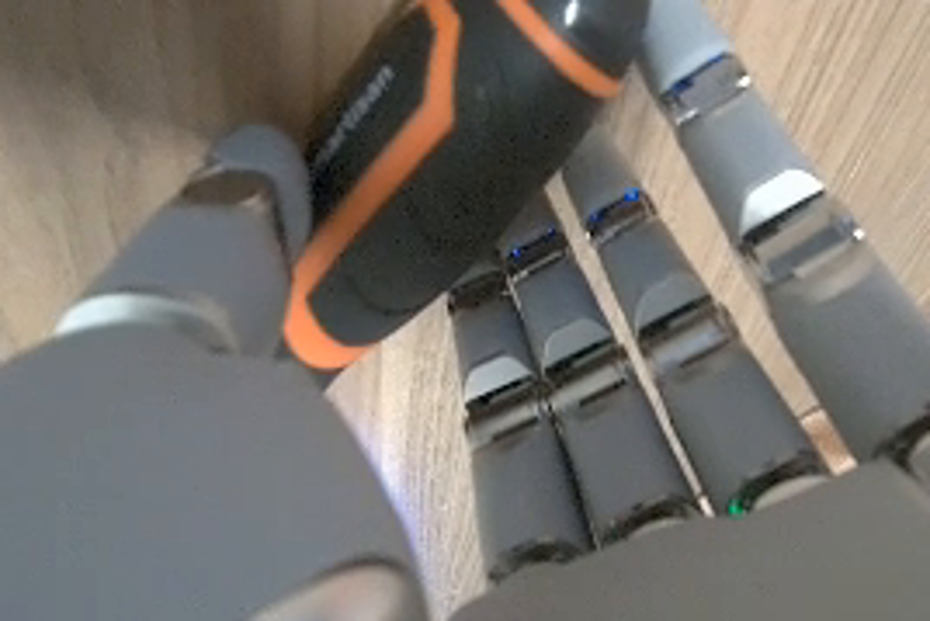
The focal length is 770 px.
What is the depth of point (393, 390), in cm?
23.5
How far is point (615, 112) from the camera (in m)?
0.186
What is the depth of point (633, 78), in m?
0.181
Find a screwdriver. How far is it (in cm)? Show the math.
Location: (480, 81)
Endpoints: (358, 60), (527, 203)
Span in the image = sqrt((527 - 358)^2 + (203 - 60)^2) = 221 px
Actual span ≈ 3.5 cm
Distance from the camera = focal length * actual span / span in the image = 770 * 3.5 / 221 = 12.2 cm
